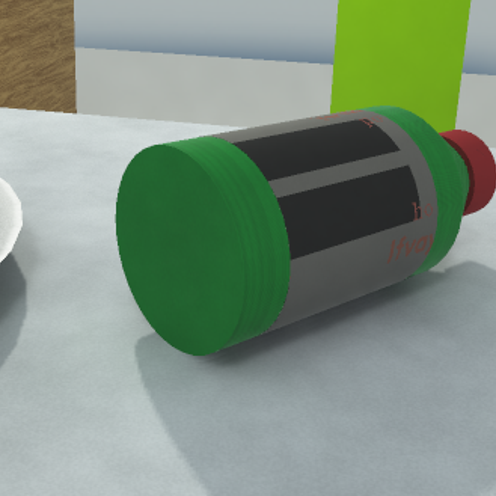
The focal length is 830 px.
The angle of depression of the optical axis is 22 deg.
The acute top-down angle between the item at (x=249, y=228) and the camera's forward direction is 48 deg.
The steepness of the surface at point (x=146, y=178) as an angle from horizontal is 90 deg.
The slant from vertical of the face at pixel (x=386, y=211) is 16 deg.
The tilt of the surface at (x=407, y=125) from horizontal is 23 deg.
